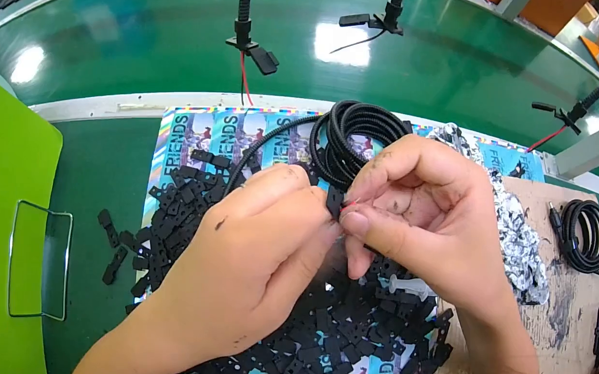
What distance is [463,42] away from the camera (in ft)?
2.281

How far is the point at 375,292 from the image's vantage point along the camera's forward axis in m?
0.299

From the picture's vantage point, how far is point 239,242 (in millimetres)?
121

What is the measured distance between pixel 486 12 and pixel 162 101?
30.65 inches

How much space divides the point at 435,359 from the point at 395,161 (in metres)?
0.279

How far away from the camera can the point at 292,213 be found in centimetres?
13.1

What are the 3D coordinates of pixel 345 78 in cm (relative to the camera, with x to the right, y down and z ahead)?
(29.7, -72.9, 186.4)

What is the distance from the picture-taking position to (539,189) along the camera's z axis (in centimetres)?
35.1

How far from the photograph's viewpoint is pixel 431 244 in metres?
0.132

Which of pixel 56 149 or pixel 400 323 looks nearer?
pixel 400 323

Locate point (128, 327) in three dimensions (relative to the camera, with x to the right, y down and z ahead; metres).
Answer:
(-0.122, 0.095, 0.166)

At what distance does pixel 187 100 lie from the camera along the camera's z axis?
372mm

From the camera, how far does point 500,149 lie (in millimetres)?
372

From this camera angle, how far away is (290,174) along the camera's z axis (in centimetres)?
15.2

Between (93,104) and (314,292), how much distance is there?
422 millimetres

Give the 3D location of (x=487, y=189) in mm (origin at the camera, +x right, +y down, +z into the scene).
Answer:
(99, -1, 134)

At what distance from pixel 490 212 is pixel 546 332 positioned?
354 millimetres

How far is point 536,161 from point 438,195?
393mm

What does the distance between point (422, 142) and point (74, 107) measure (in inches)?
19.14
